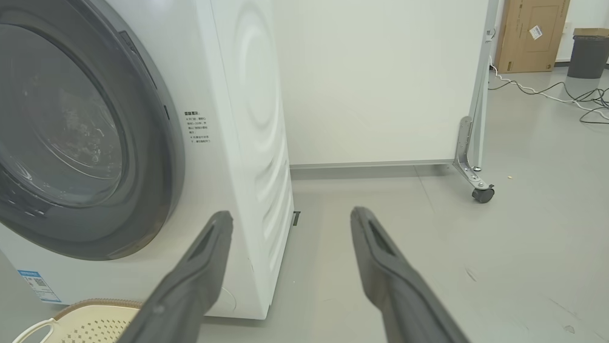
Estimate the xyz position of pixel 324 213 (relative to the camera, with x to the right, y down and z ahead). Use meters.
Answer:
(0.065, 0.140, 0.986)

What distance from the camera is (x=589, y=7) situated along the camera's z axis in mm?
2488

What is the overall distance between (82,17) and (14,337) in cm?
77.7

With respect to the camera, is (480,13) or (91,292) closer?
(91,292)

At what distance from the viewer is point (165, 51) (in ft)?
1.24

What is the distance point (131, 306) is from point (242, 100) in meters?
0.43

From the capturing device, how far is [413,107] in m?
1.04

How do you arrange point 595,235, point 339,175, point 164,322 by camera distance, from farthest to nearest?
point 339,175, point 595,235, point 164,322

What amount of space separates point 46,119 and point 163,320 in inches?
24.76

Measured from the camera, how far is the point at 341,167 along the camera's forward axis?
121.7 centimetres

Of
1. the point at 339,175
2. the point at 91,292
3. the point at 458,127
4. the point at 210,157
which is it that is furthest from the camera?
the point at 339,175

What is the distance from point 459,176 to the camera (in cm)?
113.6

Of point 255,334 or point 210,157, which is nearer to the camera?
point 210,157

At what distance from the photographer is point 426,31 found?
3.063ft

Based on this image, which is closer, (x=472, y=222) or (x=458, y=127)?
(x=472, y=222)

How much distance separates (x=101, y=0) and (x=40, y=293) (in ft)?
2.31

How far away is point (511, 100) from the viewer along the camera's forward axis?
1925mm

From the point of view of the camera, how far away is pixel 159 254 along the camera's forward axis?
0.55 m

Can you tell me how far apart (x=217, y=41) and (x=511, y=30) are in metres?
3.12

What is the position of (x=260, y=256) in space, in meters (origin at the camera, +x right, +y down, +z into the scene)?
(-0.087, 0.167, 0.586)

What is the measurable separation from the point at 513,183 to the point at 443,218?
0.35 meters

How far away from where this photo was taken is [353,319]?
2.085ft

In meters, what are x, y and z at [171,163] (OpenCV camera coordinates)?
(-0.184, -0.012, 0.409)
